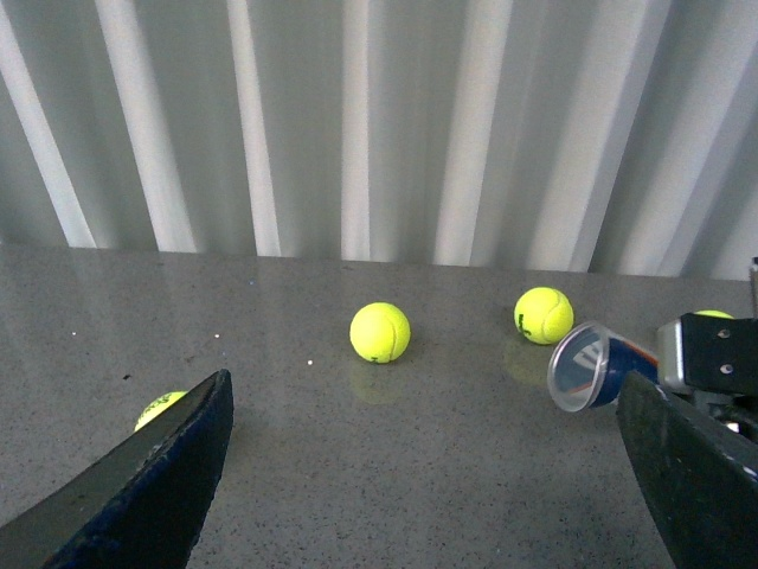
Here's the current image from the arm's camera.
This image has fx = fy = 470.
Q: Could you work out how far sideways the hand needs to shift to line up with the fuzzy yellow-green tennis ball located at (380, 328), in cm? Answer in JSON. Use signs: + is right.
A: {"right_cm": -0.6}
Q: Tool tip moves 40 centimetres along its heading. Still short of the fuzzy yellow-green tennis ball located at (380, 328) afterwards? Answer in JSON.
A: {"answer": false}
